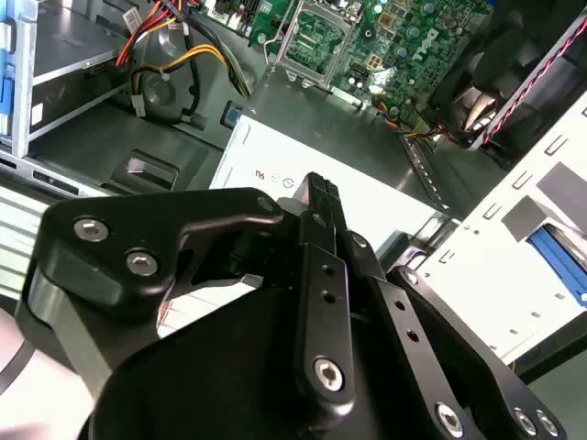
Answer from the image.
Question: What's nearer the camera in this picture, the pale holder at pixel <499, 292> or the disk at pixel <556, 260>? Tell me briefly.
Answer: I'd say the disk.

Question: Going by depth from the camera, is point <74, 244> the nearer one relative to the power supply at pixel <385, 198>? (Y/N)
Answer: Y.

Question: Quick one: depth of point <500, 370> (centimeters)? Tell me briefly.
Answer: Its depth is about 9.0 cm.

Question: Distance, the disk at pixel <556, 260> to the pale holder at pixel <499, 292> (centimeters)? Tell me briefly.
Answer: Roughly 15.0 cm.

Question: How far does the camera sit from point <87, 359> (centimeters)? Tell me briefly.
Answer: It's about 6.6 cm away.

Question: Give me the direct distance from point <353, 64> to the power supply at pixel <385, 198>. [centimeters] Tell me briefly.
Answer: I'd say 14.5 cm.

